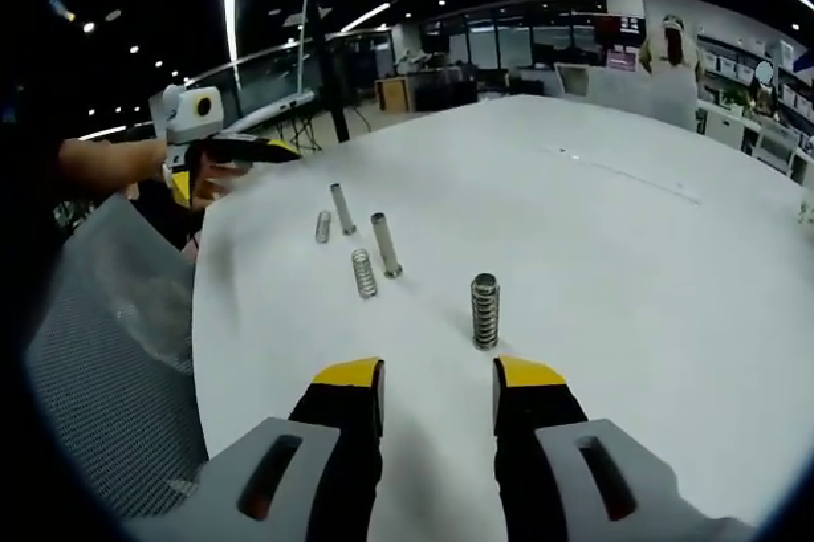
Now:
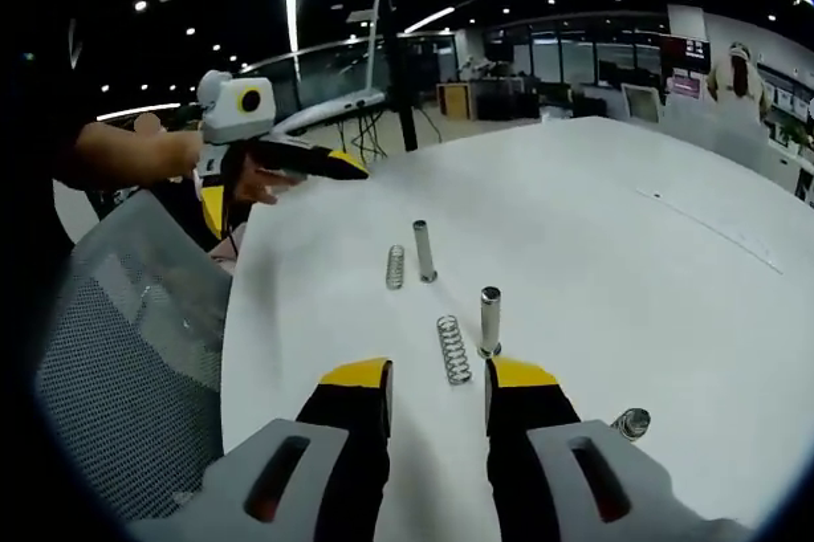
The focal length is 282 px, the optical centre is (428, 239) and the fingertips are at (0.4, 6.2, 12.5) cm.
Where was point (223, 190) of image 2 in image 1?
[188, 175]
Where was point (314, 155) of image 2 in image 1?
[257, 146]
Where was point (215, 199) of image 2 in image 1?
[185, 184]
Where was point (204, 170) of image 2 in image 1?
[172, 162]
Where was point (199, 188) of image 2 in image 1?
[170, 176]
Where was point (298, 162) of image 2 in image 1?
[246, 154]
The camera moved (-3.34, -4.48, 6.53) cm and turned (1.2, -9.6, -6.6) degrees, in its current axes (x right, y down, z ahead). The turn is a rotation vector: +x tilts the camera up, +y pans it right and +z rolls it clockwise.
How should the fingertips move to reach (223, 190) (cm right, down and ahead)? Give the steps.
In image 1: (188, 175)
Lens distortion: too large to triangulate
Depth by eye ≈ 16.8 cm
Right of the camera ≈ -15.5 cm
Down from the camera ≈ -3.7 cm
From the fingertips = (right, down, depth) − fingertips = (-15.5, -3.7, 16.8) − (0.4, 6.2, 12.5) = (-15.9, -9.9, 4.3) cm
Between the fingers? no
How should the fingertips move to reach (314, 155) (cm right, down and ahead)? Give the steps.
In image 1: (257, 146)
Lens distortion: too large to triangulate
Depth by eye ≈ 26.3 cm
Right of the camera ≈ -11.7 cm
Down from the camera ≈ -8.6 cm
From the fingertips = (right, down, depth) − fingertips = (-11.7, -8.6, 26.3) − (0.4, 6.2, 12.5) = (-12.1, -14.8, 13.8) cm
Between the fingers? no
